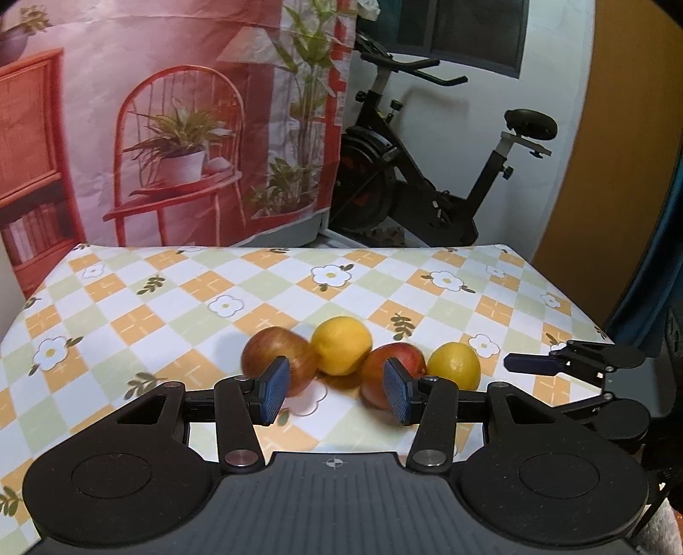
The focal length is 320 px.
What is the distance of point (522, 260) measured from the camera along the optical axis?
590 mm

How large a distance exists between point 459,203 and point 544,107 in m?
0.619

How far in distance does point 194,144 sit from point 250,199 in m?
0.306

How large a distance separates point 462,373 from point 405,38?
178.3 centimetres

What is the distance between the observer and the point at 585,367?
0.670 ft

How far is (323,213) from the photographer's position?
1403 mm

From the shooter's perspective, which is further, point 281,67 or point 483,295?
point 281,67

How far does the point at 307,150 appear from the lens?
1.128 meters

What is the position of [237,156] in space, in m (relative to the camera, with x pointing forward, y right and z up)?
(0.891, -0.301, 0.406)

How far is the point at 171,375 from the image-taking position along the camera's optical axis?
0.914ft

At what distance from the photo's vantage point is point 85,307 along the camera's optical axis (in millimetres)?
327

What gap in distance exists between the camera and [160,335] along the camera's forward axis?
1.041 feet

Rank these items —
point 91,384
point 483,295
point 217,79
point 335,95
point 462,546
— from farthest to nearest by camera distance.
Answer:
1. point 335,95
2. point 217,79
3. point 483,295
4. point 91,384
5. point 462,546

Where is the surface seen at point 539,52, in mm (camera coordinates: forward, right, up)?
(862, 871, 1004)

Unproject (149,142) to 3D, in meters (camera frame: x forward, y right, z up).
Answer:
(0.637, -0.461, 0.363)

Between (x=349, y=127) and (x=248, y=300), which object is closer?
(x=248, y=300)

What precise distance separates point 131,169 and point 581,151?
115.0 cm

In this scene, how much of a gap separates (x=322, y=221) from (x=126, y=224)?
0.897m

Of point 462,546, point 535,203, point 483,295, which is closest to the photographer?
point 462,546

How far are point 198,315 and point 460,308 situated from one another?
0.343 metres

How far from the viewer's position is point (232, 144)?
855 millimetres

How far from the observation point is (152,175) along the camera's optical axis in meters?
0.690
